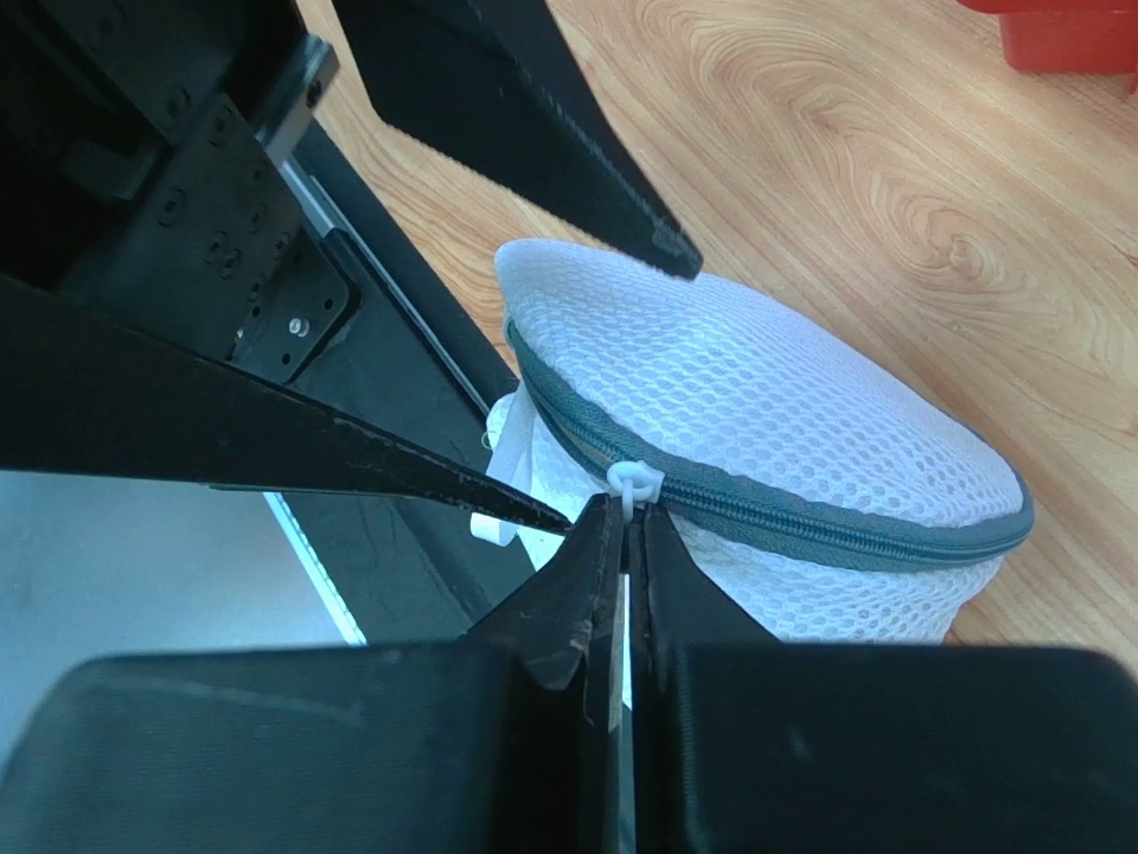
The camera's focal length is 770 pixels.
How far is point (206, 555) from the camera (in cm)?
43.7
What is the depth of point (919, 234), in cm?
28.9
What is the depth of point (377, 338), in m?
0.40
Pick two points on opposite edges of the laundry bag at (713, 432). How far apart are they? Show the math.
Real size ≈ 12.4 cm
Endpoints: (505, 315), (985, 585)
Apparent size = √((985 − 505)² + (585 − 315)²) = 551 px
